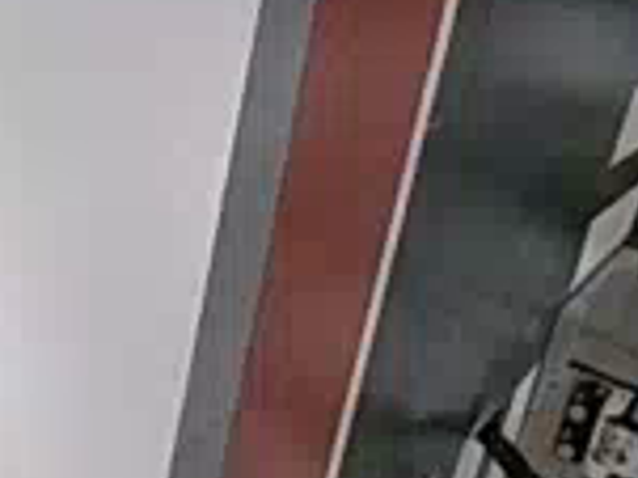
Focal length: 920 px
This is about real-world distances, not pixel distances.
spatial distance the spot at pixel (78, 74) to the spot at pixel (593, 145) ... 560.4 centimeters
nearer to lens (the spot at pixel (593, 145) / the spot at pixel (10, 450)) ... the spot at pixel (10, 450)
the spot at pixel (31, 281) depth estimate ... 39.2 centimeters
distance from camera to the spot at pixel (78, 74) ... 37.0 centimeters
distance the spot at pixel (6, 378) to the spot at pixel (10, 450) ... 4.3 centimeters
nearest to cam (the spot at pixel (234, 365)|the spot at pixel (6, 378)) ... the spot at pixel (6, 378)
depth at the spot at pixel (589, 141) ... 557.9 centimeters
